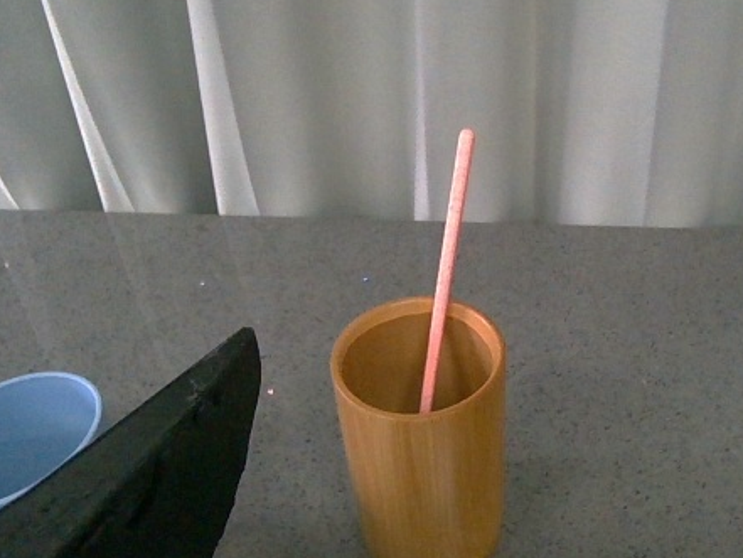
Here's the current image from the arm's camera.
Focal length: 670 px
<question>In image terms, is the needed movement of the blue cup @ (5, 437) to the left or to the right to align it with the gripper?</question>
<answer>right</answer>
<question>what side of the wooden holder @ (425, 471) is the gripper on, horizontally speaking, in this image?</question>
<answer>right</answer>
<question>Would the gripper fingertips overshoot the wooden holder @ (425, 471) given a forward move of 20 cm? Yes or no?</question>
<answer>yes</answer>
